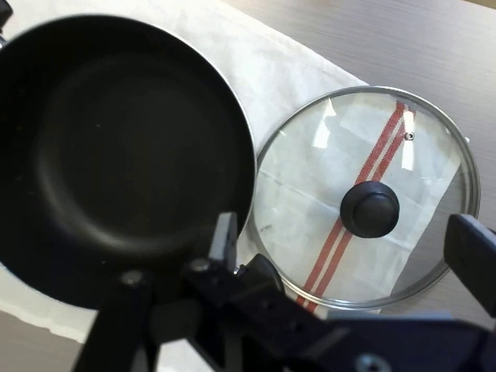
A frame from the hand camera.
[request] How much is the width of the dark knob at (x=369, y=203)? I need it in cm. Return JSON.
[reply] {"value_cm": 5.6}
